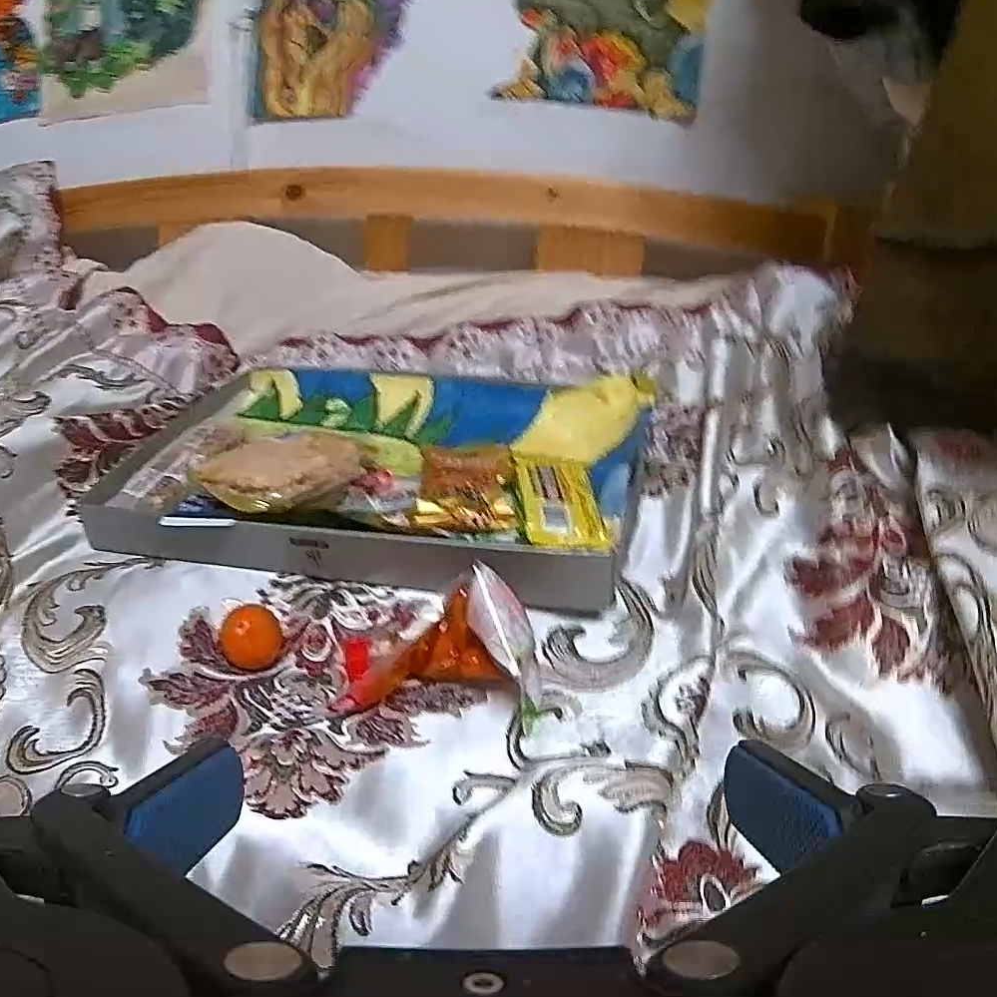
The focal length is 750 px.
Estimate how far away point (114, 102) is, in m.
0.72
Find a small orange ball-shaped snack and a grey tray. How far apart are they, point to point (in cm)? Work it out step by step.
Small orange ball-shaped snack: at (249, 635), depth: about 37.2 cm
Grey tray: at (376, 558), depth: about 40.0 cm
Difference in the image plane: about 7.5 cm
Depth difference = 40.0 - 37.2 = 2.8 cm
Total distance = sqrt(difference in the image plane^2 + depth difference^2) = sqrt(7.5^2 + 2.8^2) = 8.0 cm
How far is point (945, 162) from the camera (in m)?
0.35
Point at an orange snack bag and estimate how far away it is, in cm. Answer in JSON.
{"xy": [466, 643], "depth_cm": 34.7}
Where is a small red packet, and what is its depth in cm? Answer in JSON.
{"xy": [358, 655], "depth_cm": 38.0}
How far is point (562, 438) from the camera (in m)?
0.56
